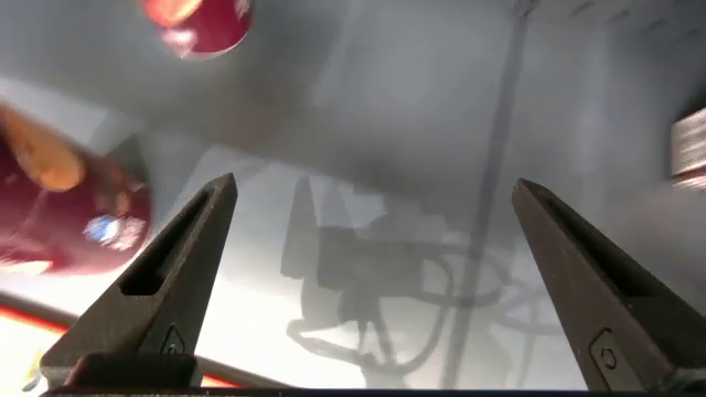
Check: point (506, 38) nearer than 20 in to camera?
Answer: Yes
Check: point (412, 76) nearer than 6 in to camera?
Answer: No
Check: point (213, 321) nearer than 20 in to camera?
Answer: Yes
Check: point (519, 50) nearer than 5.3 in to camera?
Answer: No
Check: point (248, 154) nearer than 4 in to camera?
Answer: No
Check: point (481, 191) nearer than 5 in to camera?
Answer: No
